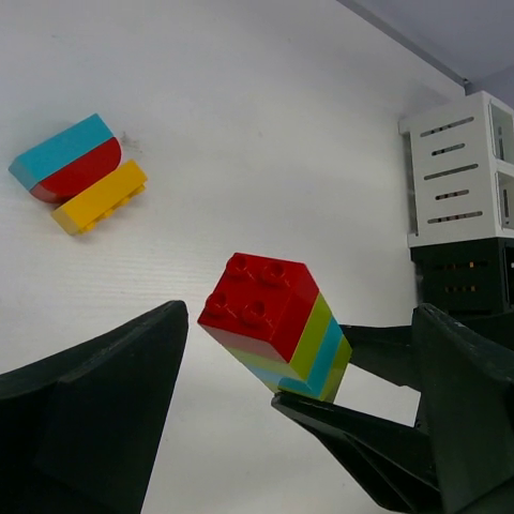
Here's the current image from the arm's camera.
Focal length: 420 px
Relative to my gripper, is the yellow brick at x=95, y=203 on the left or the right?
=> left
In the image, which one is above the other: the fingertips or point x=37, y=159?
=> point x=37, y=159
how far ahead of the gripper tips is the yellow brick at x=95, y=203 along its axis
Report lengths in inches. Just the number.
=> 5.2
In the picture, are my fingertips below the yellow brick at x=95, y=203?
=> yes
